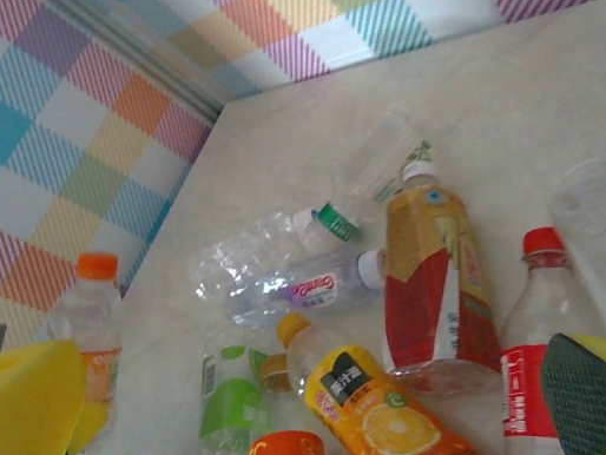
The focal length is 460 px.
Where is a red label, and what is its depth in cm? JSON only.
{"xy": [527, 417], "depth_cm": 23.2}
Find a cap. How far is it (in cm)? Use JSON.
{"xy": [97, 266], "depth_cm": 36.0}
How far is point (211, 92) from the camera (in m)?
0.895
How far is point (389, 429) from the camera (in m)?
0.281
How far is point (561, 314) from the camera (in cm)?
26.6
